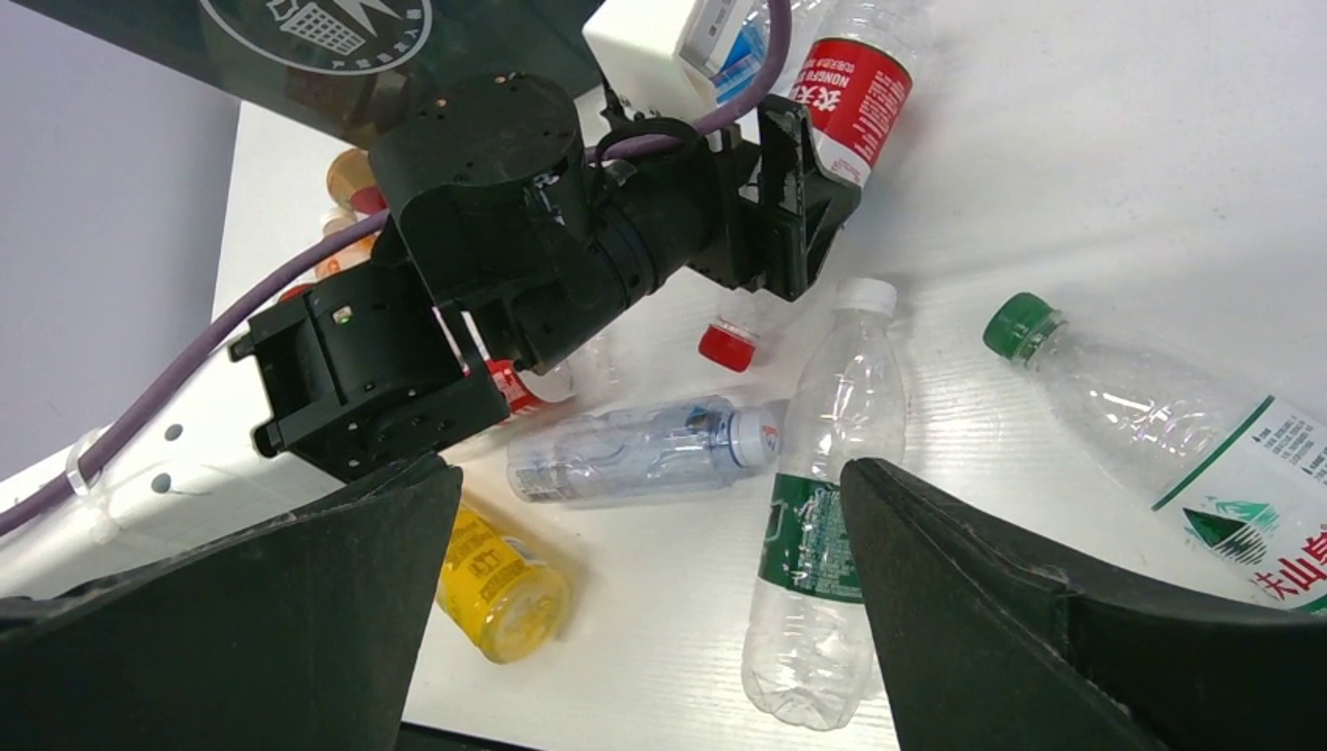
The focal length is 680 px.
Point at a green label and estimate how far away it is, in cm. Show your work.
Position in the image: (808, 567)
Opposite edges: (808, 596), (829, 482)
Apparent size = √((829 - 808)² + (596 - 482)²) = 116 px
Real size ≈ 5.5 cm
Depth = focal length × real size / apparent size = 680 × 5.5 / 116 = 32.2 cm
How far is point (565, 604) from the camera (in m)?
0.455
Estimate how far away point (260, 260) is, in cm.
78.2
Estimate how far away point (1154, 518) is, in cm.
30.8
